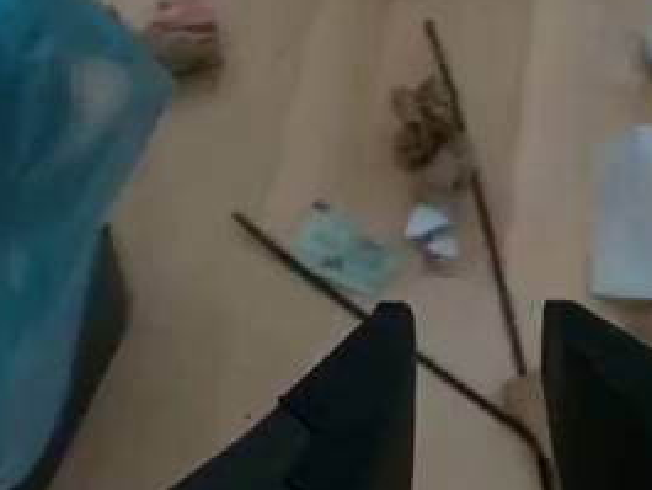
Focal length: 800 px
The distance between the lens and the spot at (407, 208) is 42.8 centimeters.
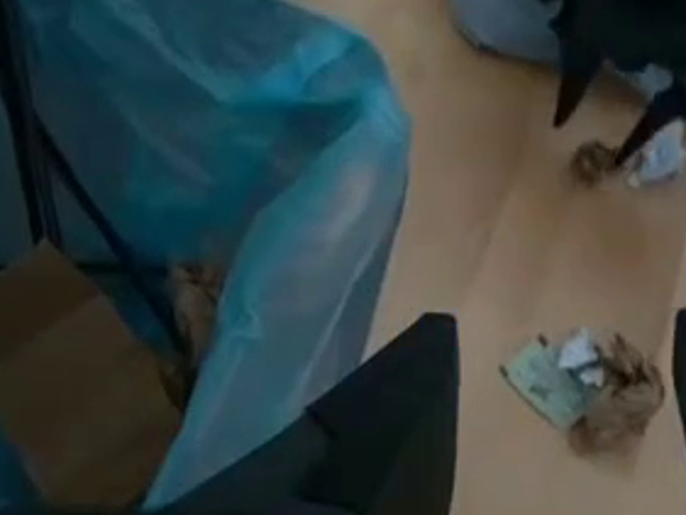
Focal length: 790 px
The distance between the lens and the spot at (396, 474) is 6.9 centimeters.
